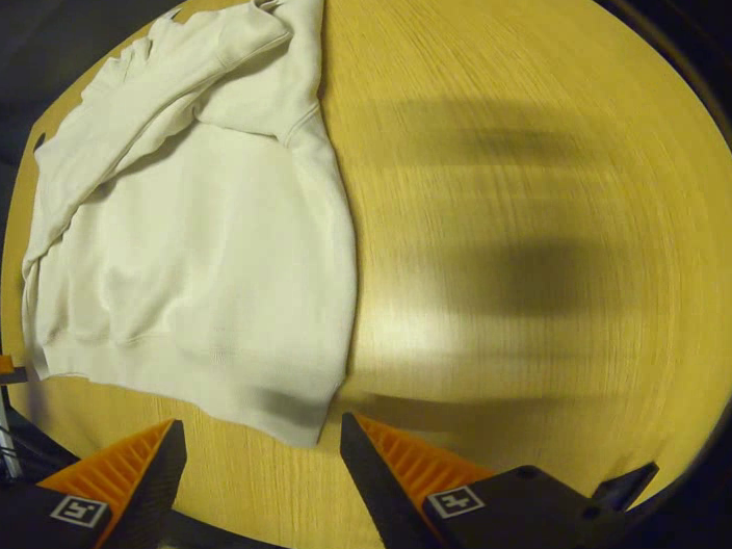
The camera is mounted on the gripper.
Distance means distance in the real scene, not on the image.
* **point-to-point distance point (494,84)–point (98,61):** 0.69 metres
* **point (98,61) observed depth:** 0.36 metres
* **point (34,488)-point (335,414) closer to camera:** Point (34,488)
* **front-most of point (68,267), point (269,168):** Point (269,168)
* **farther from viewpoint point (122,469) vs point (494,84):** Point (494,84)
